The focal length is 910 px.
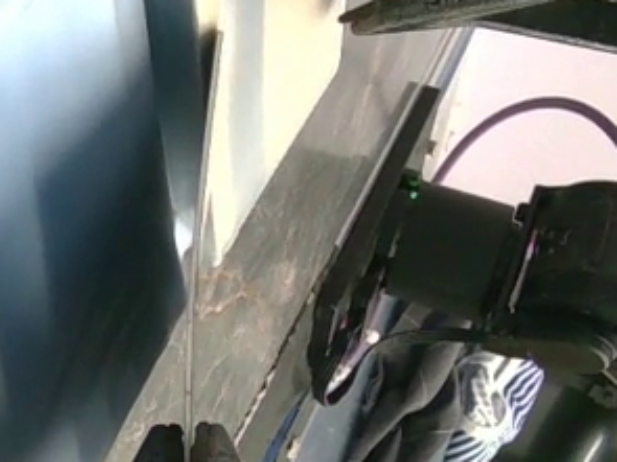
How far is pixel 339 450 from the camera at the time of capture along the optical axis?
0.74 meters

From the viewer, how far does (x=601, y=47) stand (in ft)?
0.69

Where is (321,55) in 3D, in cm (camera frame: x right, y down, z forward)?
(0.2, -3.4, 18.5)

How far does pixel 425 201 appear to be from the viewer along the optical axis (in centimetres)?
46.8

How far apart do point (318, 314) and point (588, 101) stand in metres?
0.43

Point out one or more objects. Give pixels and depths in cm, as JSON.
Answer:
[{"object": "yellow card", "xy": [272, 7], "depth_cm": 15.3}, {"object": "thin dark card", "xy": [206, 164], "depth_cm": 14.5}]

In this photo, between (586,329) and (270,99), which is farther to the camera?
(586,329)

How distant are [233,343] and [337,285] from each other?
145mm

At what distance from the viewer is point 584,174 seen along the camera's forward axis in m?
0.78

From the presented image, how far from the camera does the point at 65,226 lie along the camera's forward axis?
0.12 meters

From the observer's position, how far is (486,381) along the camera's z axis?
2.862 ft

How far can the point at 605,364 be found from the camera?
1.408ft

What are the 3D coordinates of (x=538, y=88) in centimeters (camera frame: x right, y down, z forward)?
(17.8, -11.0, 75.6)

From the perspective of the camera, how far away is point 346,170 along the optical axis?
1.217ft

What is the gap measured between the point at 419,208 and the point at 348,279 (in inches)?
2.85

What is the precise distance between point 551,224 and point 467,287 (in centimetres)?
5.0
